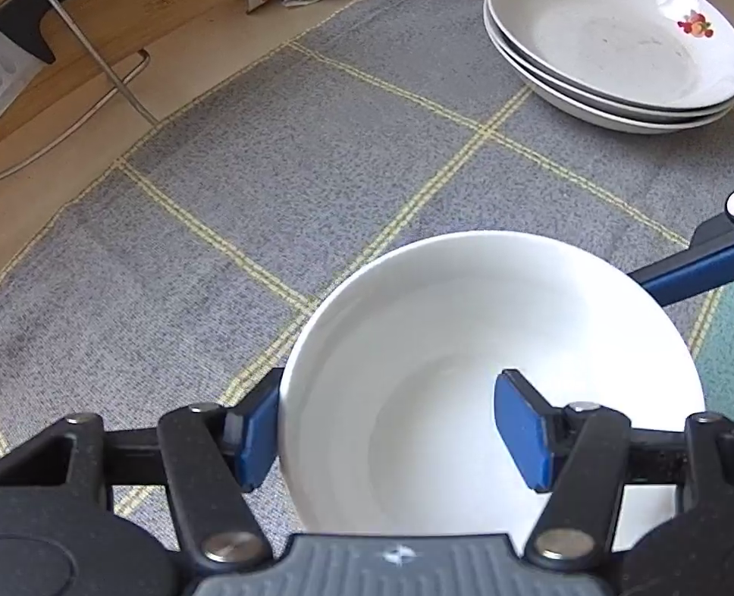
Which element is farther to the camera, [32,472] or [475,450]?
[475,450]

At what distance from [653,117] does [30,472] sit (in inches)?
12.16

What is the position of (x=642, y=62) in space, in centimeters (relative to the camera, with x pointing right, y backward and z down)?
(18.2, -31.9, -15.3)

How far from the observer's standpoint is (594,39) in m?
0.330

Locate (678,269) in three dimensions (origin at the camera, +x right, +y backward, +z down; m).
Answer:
(0.083, -0.135, -0.006)

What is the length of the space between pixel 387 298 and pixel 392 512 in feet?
0.199

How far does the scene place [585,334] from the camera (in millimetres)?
158

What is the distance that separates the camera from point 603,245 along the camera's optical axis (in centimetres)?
26.8

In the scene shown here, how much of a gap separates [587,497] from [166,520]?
0.622 ft

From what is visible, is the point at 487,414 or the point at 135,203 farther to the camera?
the point at 135,203

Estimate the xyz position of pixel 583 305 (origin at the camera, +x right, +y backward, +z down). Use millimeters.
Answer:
(63, -156, 3)

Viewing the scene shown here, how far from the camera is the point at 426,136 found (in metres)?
0.313

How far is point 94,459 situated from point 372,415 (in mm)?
87

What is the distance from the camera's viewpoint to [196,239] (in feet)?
0.924

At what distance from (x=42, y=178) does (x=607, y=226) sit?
337 mm

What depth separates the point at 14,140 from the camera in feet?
1.084

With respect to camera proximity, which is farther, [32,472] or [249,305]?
[249,305]

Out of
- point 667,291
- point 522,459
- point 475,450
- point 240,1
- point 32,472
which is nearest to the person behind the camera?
point 32,472

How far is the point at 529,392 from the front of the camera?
0.129 meters

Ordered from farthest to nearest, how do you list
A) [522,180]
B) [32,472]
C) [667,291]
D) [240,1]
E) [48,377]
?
1. [240,1]
2. [522,180]
3. [48,377]
4. [667,291]
5. [32,472]

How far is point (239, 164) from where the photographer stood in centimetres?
30.8

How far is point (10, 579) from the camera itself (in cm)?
4.8

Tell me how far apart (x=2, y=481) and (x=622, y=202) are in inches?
11.75
